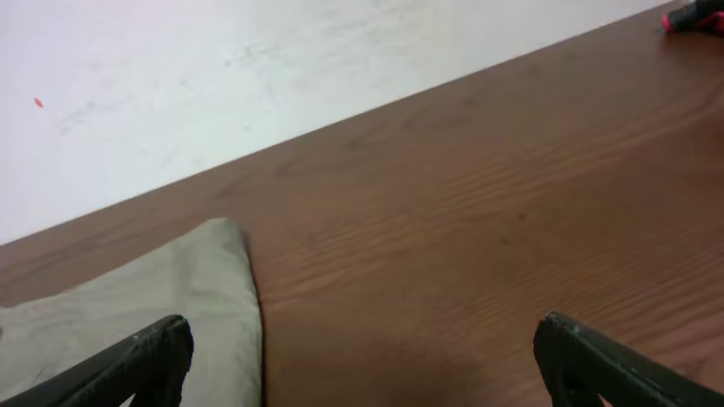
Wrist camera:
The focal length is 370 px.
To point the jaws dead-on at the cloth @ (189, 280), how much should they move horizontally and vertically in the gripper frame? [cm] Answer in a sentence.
It's 16.0 cm left and 13.9 cm down in the gripper's frame.
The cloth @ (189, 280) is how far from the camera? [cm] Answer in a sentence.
It's roughly 33.6 cm from the lens.
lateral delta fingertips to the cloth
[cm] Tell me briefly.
From here, 16.0 cm left.
